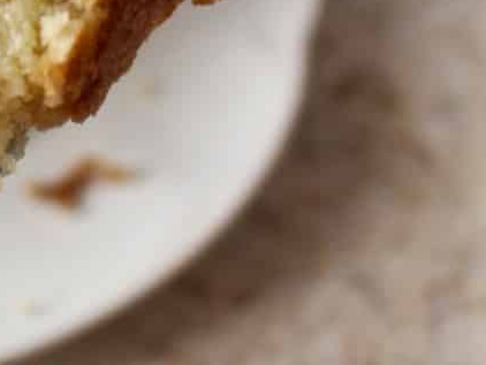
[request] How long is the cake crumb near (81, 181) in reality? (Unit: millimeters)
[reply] 12 mm
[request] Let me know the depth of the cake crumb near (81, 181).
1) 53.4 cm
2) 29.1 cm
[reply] 2
